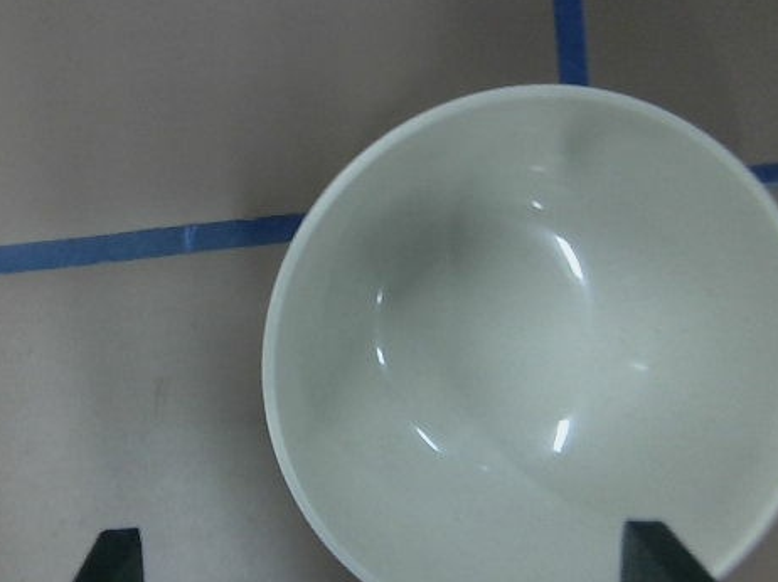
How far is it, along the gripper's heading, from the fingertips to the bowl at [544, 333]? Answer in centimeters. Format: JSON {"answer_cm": 9.3}
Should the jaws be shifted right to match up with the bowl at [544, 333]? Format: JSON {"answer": true}
